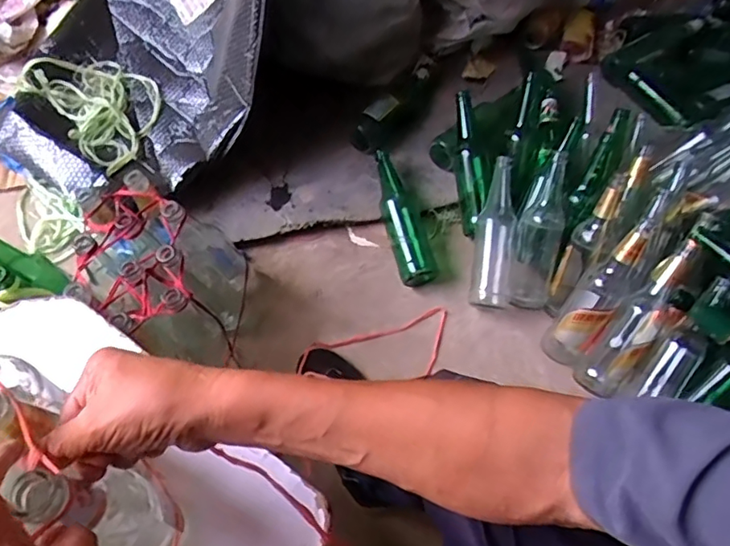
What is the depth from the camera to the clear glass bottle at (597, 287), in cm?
86.3
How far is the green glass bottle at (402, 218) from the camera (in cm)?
100.9
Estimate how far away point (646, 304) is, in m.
0.82
